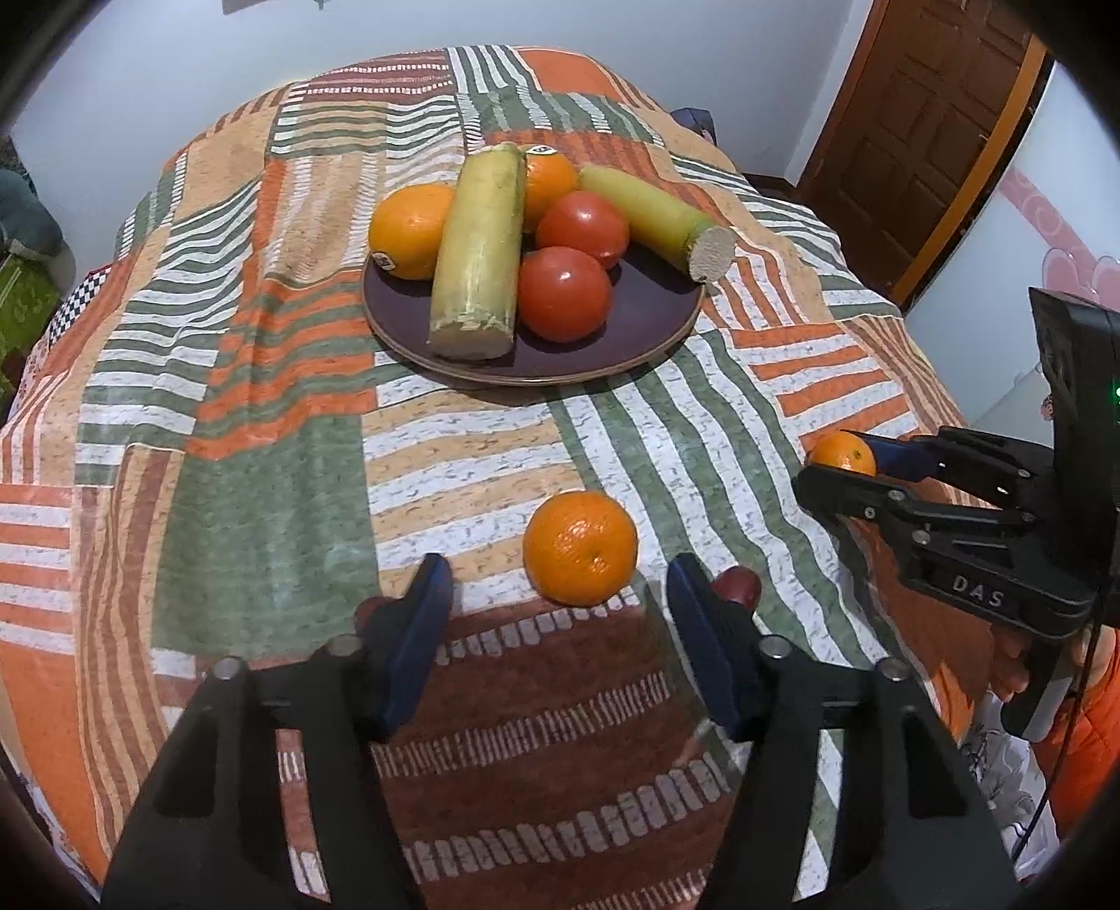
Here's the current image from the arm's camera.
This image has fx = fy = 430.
### the loose orange, width
Tell me briefly.
Probably around 3.6cm.

### How much distance separates the camera from the loose orange? Tell me briefly.
Roughly 12.4cm.

### Tell me how far it is between the dark purple plate at x=652, y=330 and the loose orange at x=579, y=548. Tell me briefly.
Best guess: 12.5cm.

### Distance of the dark purple plate from the lens? Tell me briefly.
The dark purple plate sits about 20.4cm away.

